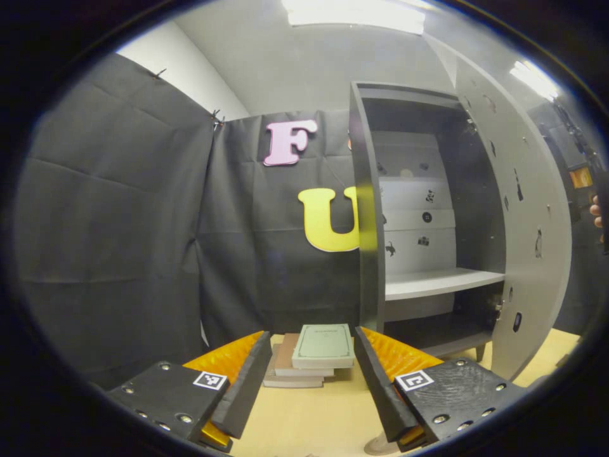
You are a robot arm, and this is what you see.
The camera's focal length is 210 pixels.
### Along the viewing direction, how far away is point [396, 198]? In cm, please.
~69.2 cm

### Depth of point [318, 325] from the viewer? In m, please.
~0.682 m

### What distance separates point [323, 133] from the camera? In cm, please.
~103.9 cm

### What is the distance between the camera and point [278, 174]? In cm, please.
~99.5 cm

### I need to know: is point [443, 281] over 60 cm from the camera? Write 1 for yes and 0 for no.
0

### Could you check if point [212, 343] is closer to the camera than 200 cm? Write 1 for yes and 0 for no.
1

